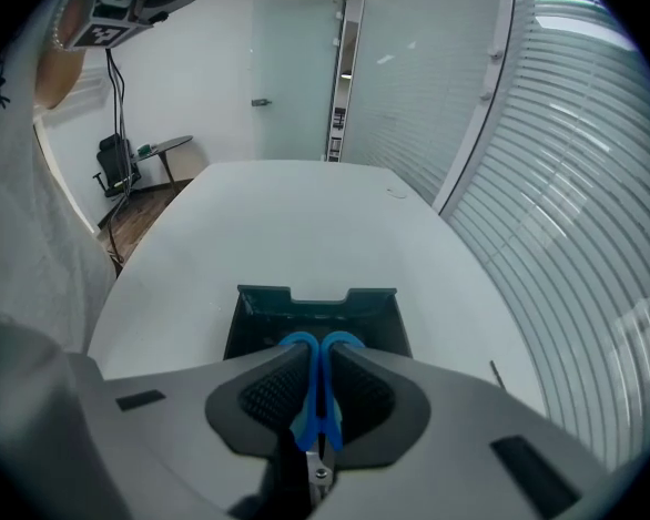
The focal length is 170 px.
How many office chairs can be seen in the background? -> One
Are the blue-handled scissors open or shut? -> Shut
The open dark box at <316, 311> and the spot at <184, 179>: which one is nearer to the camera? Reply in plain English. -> That's the open dark box at <316, 311>.
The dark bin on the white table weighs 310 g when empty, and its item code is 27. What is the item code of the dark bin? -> 27
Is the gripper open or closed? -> The gripper is closed on the scissors.
